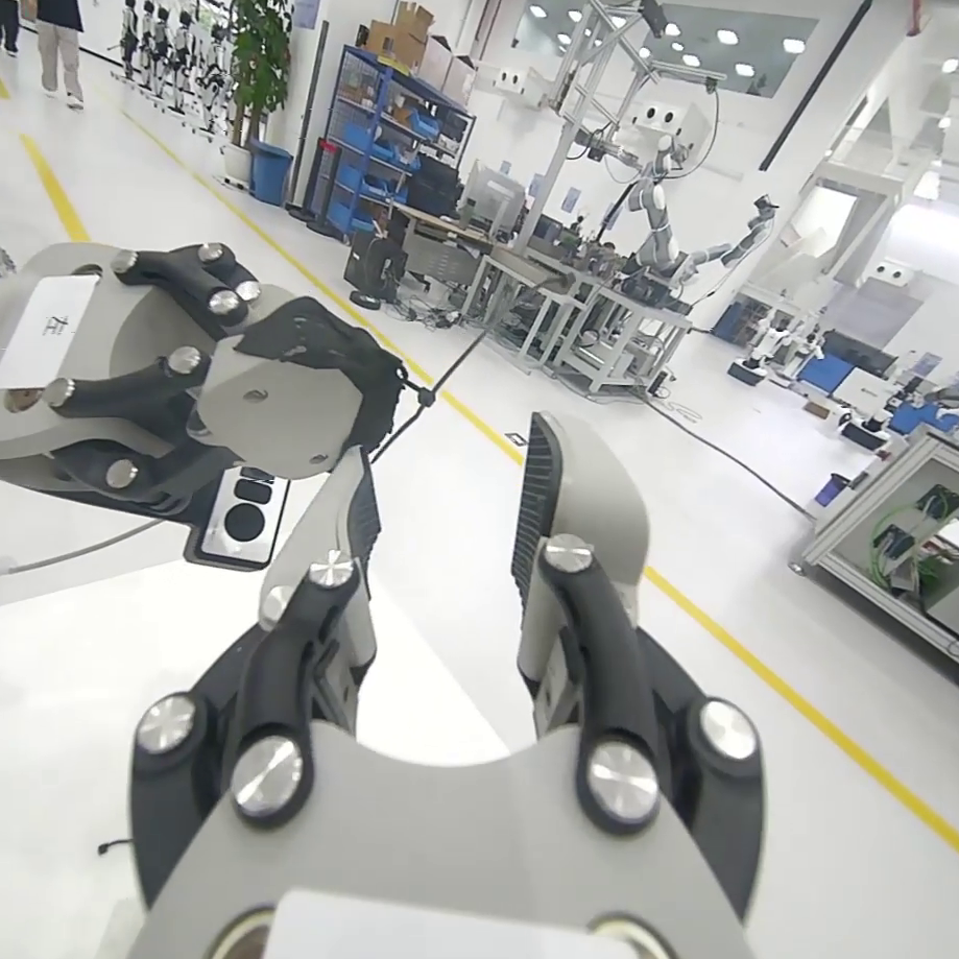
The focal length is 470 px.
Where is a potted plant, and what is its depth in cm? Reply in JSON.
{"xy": [263, 19], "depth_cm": 429.5}
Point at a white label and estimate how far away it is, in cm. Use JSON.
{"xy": [54, 310], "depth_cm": 13.6}
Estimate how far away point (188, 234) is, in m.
3.37
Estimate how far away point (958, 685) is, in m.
2.26
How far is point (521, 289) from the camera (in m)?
4.42
